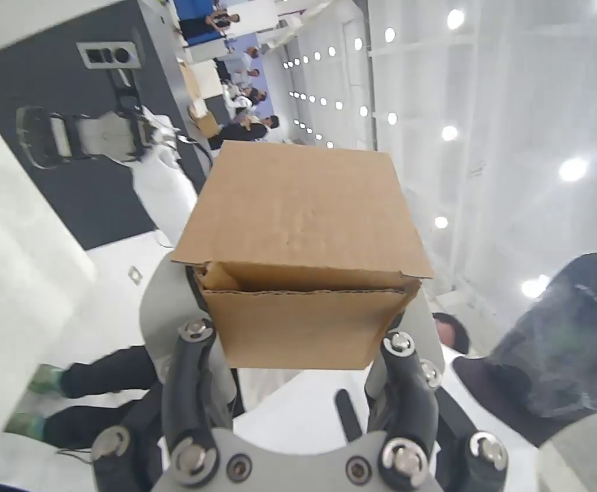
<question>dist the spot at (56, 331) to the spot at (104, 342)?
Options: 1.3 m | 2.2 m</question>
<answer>1.3 m</answer>
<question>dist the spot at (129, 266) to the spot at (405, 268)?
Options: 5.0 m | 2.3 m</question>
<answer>2.3 m</answer>
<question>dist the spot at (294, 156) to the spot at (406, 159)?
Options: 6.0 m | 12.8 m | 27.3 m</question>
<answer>6.0 m</answer>
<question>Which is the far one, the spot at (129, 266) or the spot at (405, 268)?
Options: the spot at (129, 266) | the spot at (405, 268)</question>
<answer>the spot at (129, 266)</answer>
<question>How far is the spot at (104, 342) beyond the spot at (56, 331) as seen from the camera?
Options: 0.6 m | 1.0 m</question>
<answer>1.0 m</answer>
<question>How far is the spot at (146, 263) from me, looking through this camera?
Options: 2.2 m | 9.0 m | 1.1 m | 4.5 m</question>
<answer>2.2 m</answer>
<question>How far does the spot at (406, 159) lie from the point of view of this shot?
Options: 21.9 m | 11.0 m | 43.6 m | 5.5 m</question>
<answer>5.5 m</answer>
